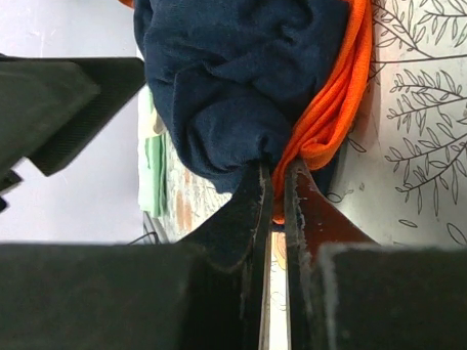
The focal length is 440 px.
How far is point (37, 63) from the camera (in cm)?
14.1
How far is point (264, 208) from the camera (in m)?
0.10
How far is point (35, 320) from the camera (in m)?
0.03
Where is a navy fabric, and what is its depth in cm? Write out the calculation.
Pixel: (241, 23)
Edge pixels: (145, 73), (340, 41)
Size in pixels = √((340 − 145)² + (73 − 41)²) = 198 px
Real size ≈ 6.3 cm
Distance from the camera = focal length × real size ÷ size in pixels = 440 × 6.3 ÷ 198 = 14.0 cm
